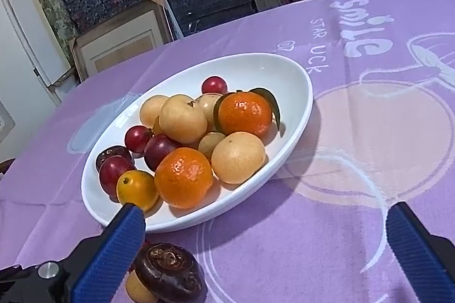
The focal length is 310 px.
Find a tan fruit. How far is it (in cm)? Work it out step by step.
Pixel: (240, 155)
Endpoints: (216, 174), (259, 139)
Span in pixels = √((259 − 216)² + (174 − 139)²) = 55 px
Physical span ≈ 4.4 cm
Distance = focal length × physical span / span in pixels = 310 × 4.4 / 55 = 24.8 cm
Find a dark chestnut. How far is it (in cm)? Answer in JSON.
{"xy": [168, 269], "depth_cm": 17.2}
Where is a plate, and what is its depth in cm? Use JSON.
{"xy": [279, 74], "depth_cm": 33.1}
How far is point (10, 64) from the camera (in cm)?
110.9
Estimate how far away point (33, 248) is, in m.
0.270
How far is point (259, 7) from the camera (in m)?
1.341
